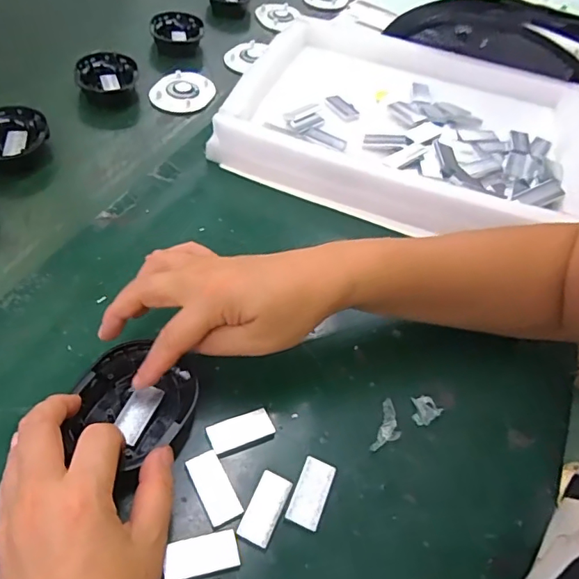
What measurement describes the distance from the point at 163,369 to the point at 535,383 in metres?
0.276

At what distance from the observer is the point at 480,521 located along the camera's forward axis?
0.310 metres

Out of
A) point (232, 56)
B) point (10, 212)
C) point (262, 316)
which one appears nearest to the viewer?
point (262, 316)

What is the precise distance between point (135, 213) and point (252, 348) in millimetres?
208

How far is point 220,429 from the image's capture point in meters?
0.313

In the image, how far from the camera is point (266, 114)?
529 millimetres

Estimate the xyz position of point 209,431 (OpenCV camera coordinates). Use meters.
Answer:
(-0.053, 0.092, 0.311)

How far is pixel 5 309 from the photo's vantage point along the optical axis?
34.9cm

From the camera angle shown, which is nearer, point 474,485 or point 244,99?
point 474,485

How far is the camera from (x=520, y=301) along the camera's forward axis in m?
0.365

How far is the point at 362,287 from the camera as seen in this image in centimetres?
31.5

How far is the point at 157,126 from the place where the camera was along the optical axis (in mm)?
549

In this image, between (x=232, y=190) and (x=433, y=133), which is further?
(x=433, y=133)

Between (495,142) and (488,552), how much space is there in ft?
1.359

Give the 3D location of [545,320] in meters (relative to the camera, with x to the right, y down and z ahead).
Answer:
(0.182, 0.023, 0.375)

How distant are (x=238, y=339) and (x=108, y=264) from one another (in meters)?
0.159

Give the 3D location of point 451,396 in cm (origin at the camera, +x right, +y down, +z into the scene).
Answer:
(11.6, 7.8, 36.8)

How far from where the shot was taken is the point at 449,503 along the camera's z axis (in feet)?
1.032

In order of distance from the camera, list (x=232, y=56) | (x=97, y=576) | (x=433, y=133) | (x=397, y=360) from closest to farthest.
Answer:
(x=97, y=576), (x=397, y=360), (x=433, y=133), (x=232, y=56)

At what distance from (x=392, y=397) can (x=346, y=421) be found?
0.043 meters

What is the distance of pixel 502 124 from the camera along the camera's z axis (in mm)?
628

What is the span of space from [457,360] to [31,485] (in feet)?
1.003
